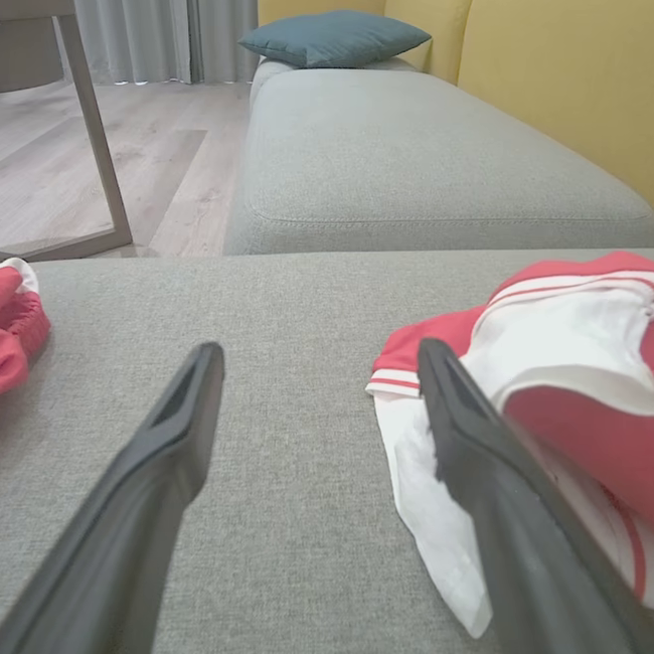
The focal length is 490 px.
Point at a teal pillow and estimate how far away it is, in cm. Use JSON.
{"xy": [342, 38], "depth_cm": 152.9}
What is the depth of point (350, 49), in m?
1.520
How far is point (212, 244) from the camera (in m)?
1.277
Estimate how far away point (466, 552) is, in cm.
17.7
